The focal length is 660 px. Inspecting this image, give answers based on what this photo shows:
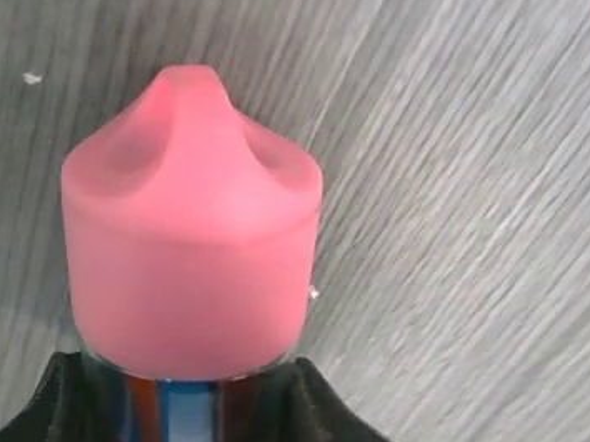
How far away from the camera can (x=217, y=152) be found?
10.0cm

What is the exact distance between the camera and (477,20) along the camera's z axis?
4.67 inches

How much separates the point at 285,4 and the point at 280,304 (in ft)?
0.168

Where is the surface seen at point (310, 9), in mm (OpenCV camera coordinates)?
(2, -36, 117)

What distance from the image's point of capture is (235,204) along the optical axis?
0.099 metres

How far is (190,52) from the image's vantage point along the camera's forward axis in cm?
12.0

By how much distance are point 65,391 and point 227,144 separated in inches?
1.99

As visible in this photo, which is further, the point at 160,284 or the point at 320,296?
the point at 320,296

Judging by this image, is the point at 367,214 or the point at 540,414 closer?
the point at 367,214

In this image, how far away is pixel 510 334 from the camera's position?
0.494 ft

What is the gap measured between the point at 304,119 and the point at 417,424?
0.085 meters

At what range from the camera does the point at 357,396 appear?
6.30 inches

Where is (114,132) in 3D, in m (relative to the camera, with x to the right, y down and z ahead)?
(-0.029, -0.014, 0.105)

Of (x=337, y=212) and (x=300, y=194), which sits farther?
(x=337, y=212)

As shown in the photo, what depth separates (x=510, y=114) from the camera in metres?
0.127

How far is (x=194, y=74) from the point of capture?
111 mm

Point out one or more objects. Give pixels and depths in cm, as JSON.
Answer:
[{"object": "pink cap", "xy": [194, 242], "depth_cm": 9.7}]

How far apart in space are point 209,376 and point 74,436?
0.027m
